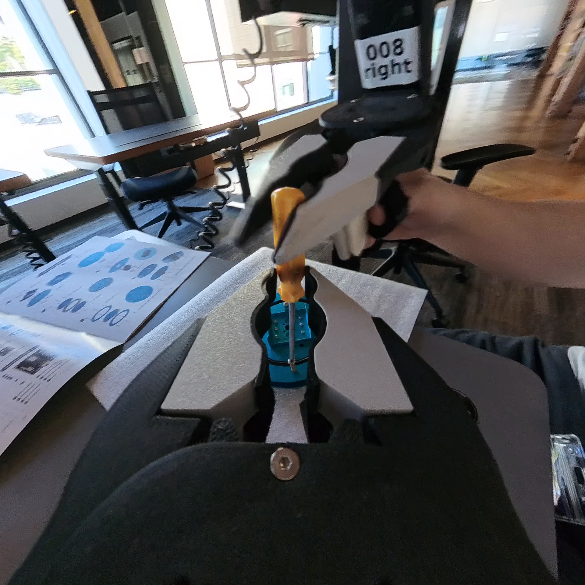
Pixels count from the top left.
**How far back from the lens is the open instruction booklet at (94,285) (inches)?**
15.9 in

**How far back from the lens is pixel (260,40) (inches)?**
139.7 in

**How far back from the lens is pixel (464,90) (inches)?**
175.9 in

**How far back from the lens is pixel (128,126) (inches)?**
71.7 in

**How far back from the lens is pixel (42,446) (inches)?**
8.8 in

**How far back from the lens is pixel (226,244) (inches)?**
74.4 in

